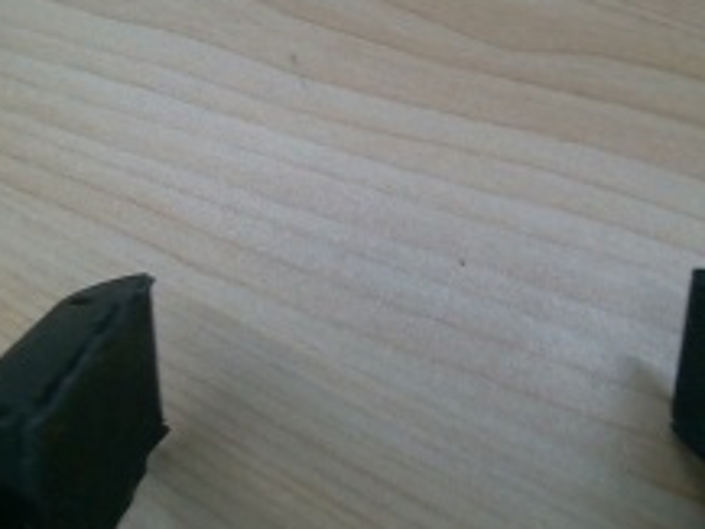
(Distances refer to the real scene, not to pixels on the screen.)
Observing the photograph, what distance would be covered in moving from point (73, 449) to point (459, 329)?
6.3 centimetres

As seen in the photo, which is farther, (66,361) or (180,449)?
(180,449)

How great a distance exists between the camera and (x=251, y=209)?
12.4 cm

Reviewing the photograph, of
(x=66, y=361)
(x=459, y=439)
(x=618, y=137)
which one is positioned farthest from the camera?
(x=618, y=137)

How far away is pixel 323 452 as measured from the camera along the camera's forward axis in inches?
4.06

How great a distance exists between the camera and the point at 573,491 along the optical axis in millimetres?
98

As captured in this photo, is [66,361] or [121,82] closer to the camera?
[66,361]

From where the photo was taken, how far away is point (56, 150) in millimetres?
132

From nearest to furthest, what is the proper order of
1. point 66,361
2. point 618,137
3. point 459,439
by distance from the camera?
point 66,361 < point 459,439 < point 618,137

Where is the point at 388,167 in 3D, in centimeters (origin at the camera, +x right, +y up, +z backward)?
(0.6, 1.7, -12.6)

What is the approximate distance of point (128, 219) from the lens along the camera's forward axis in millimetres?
124

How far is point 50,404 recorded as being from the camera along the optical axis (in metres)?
0.062

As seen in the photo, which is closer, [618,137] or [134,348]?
[134,348]

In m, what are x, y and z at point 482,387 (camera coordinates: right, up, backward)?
(0.020, -0.019, -0.106)

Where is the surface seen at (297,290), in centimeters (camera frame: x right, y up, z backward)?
(-0.9, -0.4, -11.6)

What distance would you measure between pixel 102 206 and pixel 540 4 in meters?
0.095

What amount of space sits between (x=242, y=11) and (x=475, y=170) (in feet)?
0.203

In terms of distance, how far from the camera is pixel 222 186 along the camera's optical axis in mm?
126

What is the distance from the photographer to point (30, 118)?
0.448 feet

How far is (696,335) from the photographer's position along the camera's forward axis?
8.4 cm

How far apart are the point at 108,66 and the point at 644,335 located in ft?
0.368

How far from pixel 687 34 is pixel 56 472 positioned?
13.4 cm

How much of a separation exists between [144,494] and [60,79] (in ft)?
0.280
